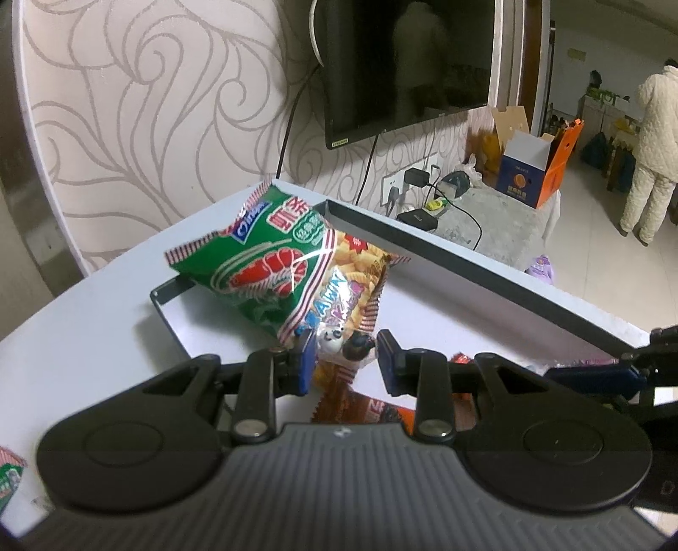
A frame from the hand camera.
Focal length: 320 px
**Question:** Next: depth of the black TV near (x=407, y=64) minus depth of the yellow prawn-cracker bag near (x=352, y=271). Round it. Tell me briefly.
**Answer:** My estimate is 16 inches.

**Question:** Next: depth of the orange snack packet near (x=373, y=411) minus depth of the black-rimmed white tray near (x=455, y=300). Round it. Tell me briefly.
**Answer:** My estimate is -3 inches.

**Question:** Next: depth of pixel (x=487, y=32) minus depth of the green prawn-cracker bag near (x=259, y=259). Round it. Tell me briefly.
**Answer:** My estimate is 26 inches.

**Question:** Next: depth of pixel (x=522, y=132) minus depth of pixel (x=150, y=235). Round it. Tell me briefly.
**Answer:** My estimate is 24 inches.

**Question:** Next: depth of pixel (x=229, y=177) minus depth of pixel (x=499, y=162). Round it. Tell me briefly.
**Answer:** My estimate is -28 inches.

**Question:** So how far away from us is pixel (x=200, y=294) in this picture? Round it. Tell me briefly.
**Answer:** Around 8 inches.

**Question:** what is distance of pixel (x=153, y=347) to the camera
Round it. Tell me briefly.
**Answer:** Depth: 8 inches.

